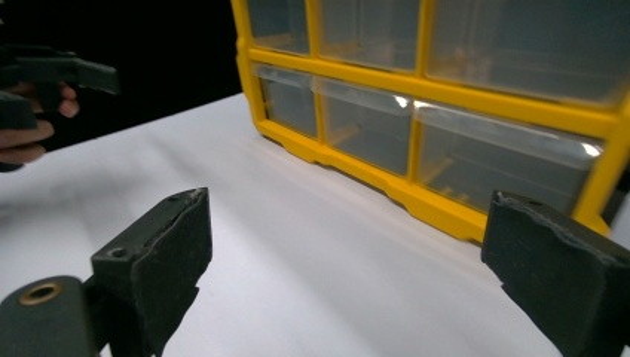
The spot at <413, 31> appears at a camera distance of 0.234 meters.
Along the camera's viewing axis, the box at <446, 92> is 0.223 meters out.
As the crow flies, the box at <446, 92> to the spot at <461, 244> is 0.120 meters.
